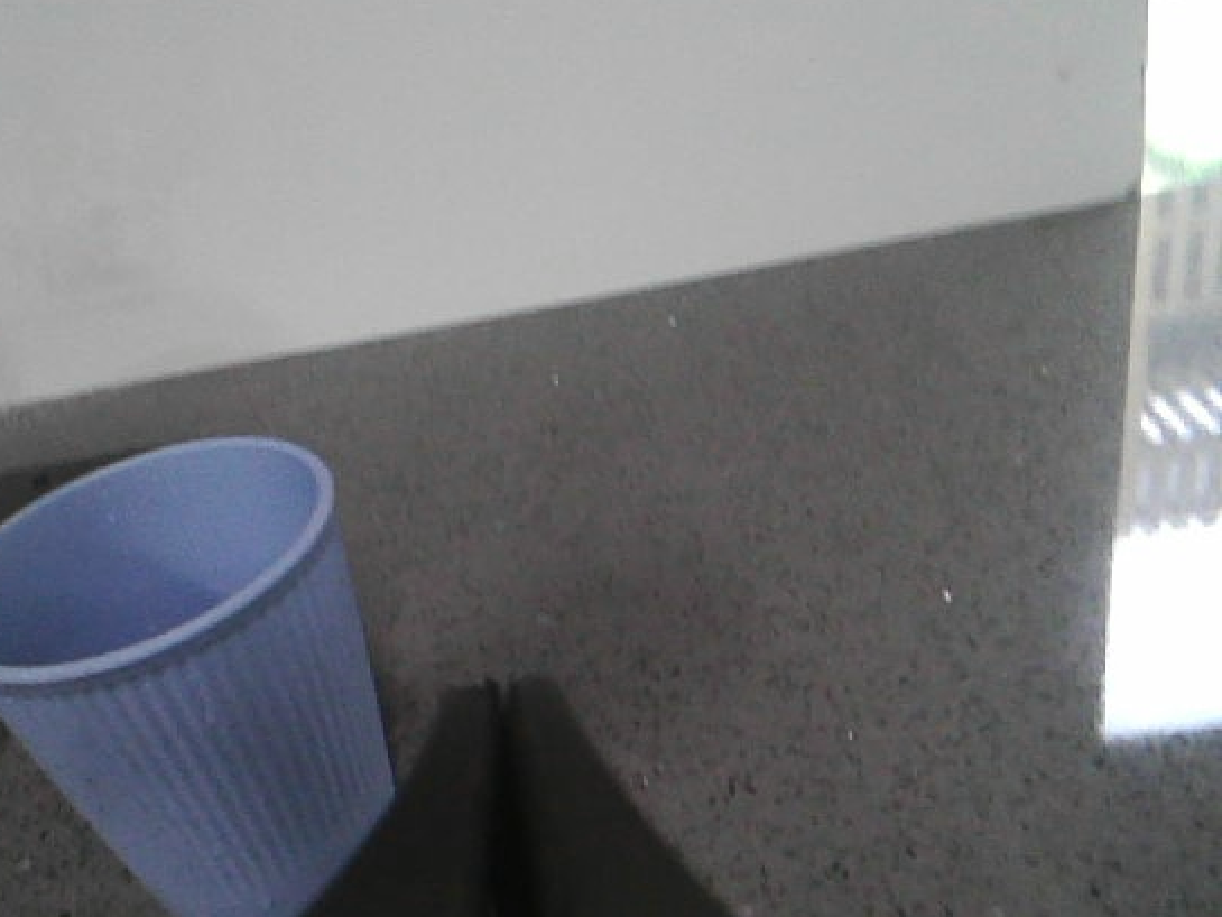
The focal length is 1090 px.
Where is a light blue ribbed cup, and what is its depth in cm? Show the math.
Location: (178, 725)
Endpoints: (67, 795), (342, 550)
Span in the image = sqrt((342 - 67)^2 + (795 - 550)^2) = 368 px
True span ≈ 6.9 cm
Depth = focal length * true span / span in the image = 1090 * 6.9 / 368 = 20.4 cm
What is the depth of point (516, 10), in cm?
50.6
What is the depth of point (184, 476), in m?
0.267
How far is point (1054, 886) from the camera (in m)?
0.233
